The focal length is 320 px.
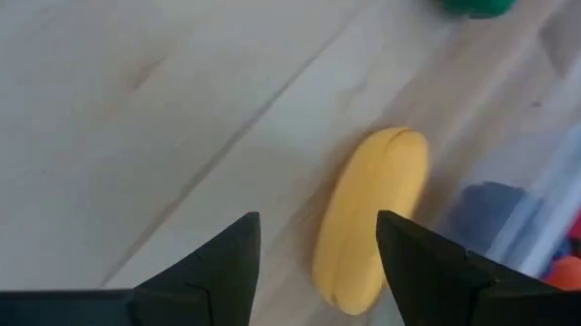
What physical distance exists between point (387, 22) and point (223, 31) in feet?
0.266

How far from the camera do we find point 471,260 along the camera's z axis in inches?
2.67

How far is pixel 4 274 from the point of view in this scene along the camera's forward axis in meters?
0.115

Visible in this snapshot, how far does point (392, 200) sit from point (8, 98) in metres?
0.149

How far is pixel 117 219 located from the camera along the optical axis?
0.126 metres

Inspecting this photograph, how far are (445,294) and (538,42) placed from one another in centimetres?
20.2

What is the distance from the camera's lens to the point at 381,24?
6.14 inches

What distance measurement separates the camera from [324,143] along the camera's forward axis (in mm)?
152

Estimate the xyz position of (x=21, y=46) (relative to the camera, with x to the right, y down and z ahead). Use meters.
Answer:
(-0.095, -0.041, 0.110)

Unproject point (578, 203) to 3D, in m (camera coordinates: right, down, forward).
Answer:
(0.104, 0.015, 0.113)

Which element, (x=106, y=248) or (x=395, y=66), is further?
(x=395, y=66)

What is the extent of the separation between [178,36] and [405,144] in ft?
0.346

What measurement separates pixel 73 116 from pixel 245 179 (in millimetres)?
70

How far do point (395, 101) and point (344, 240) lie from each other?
0.259 ft

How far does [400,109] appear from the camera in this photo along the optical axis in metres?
0.165

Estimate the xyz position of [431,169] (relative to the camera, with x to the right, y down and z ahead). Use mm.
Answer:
(79, 4, 175)

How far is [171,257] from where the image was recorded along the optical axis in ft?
0.440

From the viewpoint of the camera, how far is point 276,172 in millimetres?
146

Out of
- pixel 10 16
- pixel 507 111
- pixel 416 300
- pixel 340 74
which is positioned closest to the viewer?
pixel 416 300

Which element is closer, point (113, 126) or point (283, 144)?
point (113, 126)

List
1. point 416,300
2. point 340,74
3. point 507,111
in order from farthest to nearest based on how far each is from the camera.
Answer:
1. point 507,111
2. point 340,74
3. point 416,300

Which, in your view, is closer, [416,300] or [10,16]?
[416,300]

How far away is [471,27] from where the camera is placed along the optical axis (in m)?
0.175
